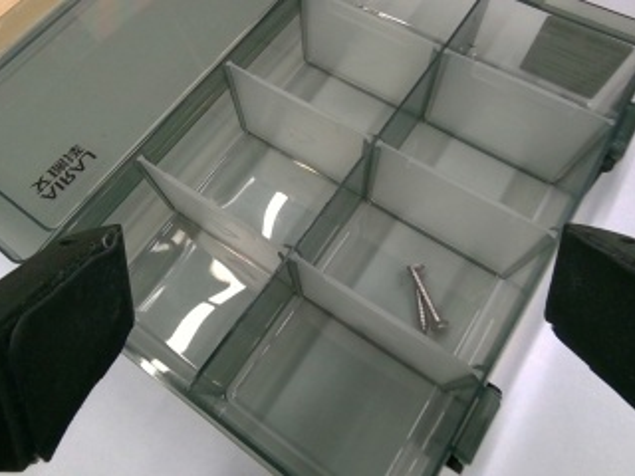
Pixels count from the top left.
Operator: Which lies at a shorter distance from the camera: pixel (584, 121) or pixel (596, 42)?
Robot: pixel (584, 121)
Operator: is pixel (0, 88) nearer to camera compared to pixel (534, 167)
Reply YES or NO.
Robot: NO
Operator: I need to know: is pixel (292, 133) over 80mm from the camera? Reply YES or NO.
Robot: YES
Operator: From where this photo was taken, how far away is pixel (477, 78), in millimeters? Number only.
Robot: 158
